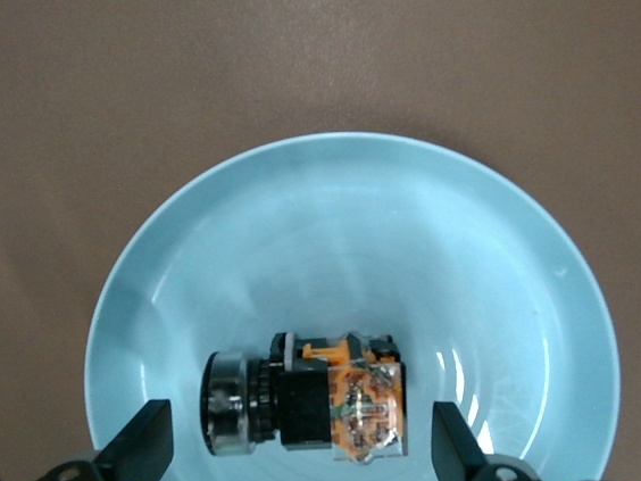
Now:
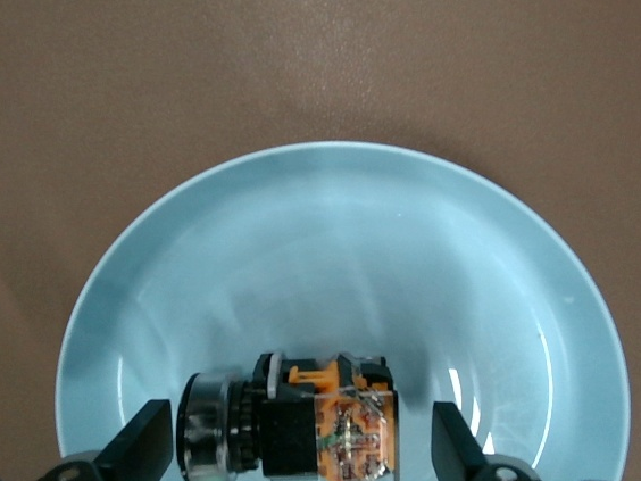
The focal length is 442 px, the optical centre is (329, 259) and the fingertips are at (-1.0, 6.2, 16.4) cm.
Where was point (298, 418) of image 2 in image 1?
[313, 389]
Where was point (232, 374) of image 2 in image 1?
[249, 353]
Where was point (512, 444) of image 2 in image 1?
[511, 415]
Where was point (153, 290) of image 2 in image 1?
[173, 276]
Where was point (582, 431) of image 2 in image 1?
[576, 402]
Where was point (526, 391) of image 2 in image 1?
[524, 366]
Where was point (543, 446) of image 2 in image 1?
[541, 418]
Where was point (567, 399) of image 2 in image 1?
[563, 371]
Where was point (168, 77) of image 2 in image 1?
[185, 76]
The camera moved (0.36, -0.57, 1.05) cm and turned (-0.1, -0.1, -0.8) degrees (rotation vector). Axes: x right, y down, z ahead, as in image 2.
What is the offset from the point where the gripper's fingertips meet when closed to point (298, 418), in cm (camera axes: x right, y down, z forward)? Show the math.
In image 1: (313, 389)
Lens distortion: small
Corrected for the turn = (313, 389) rotated by (0.1, 0.1, 0.8) degrees = (312, 388)
Disparity in y = 388 − 418 = -30 px
Pixels from centre = 388 − 259 = 129 px
Depth = (focal length × move down − pixels from centre × move ahead) / disparity = (442 × (-0.57) − 129 × 1.05) / (-30) = (-251.94 − 135.45) / (-30) = -387.39 / (-30) = 12.9 cm
Right of the camera = (x − centre x) × depth / focal length = (298 − 329) × 12.9 / 442 = -0.9 cm
Down from the camera = (y − centre y) × depth / focal length = (418 − 259) × 12.9 / 442 = 4.6 cm
From the fingertips = (right, down, depth) − fingertips = (-0.9, 4.6, 12.9) − (-1.0, 6.2, 16.4) = (0.1, -1.6, -3.5) cm
Between the fingers? no
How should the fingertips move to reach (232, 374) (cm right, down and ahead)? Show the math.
In image 1: (249, 353)
Lens distortion: small
Corrected for the turn = (249, 353) rotated by (0.1, 0.1, 0.8) degrees = (249, 351)
Disparity in y = 351 − 374 = -23 px
Pixels from centre = 351 − 259 = 92 px
Depth = (focal length × move down − pixels from centre × move ahead) / disparity = (442 × (-0.57) − 92 × 1.05) / (-23) = (-251.94 − 96.6) / (-23) = -348.54 / (-23) = 15.2 cm
Right of the camera = (x − centre x) × depth / focal length = (232 − 329) × 15.2 / 442 = -3.3 cm
Down from the camera = (y − centre y) × depth / focal length = (374 − 259) × 15.2 / 442 = 4.0 cm
From the fingertips = (right, down, depth) − fingertips = (-3.3, 4.0, 15.2) − (-1.0, 6.2, 16.4) = (-2.3, -2.2, -1.2) cm
Between the fingers? no
